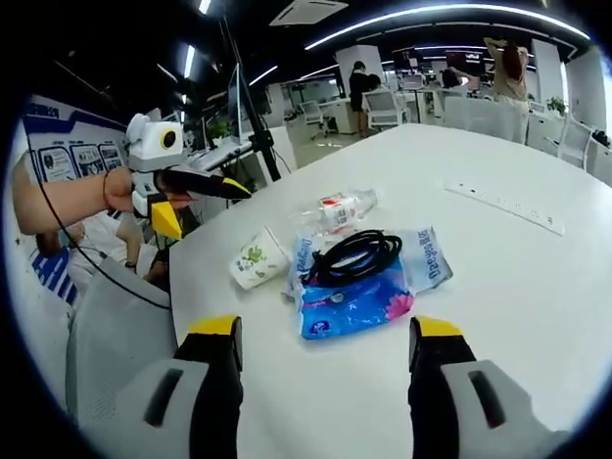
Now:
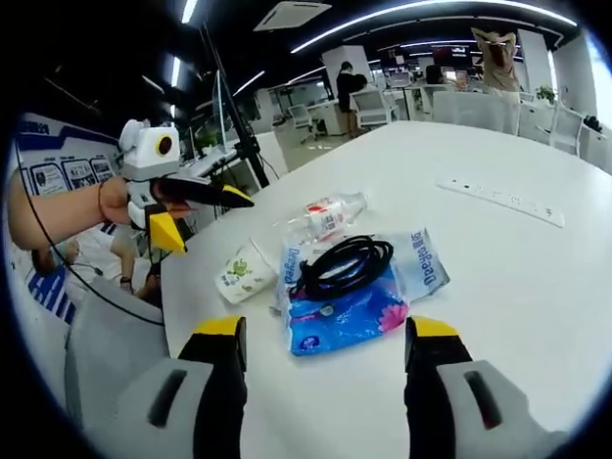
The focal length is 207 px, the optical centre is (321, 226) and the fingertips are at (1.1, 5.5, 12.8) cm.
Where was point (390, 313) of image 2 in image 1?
[396, 302]
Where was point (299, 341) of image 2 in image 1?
[309, 325]
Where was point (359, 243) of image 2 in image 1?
[370, 236]
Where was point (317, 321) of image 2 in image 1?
[328, 307]
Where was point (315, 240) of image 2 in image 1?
[327, 232]
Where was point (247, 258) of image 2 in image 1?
[262, 246]
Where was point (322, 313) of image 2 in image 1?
[333, 300]
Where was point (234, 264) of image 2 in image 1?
[249, 251]
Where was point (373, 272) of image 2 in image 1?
[382, 263]
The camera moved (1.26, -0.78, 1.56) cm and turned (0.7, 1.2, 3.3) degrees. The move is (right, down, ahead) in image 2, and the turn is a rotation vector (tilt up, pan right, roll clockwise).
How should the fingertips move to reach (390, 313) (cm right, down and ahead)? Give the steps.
Match in image 1: (396, 302)
Lens distortion: too large to triangulate
Estimated depth: about 18.6 cm
Right of the camera: about 6.9 cm
Down from the camera: about 8.7 cm
Offset = (right, down, depth) - fingertips = (6.9, 8.7, 18.6) - (1.1, 5.5, 12.8) = (5.8, 3.2, 5.8) cm
Between the fingers? no
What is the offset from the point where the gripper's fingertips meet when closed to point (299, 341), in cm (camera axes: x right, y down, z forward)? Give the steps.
Match in image 1: (309, 325)
Lens distortion: too large to triangulate
Estimated depth: about 19.2 cm
Right of the camera: about -2.3 cm
Down from the camera: about 12.0 cm
Offset = (right, down, depth) - fingertips = (-2.3, 12.0, 19.2) - (1.1, 5.5, 12.8) = (-3.4, 6.5, 6.4) cm
Between the fingers? no
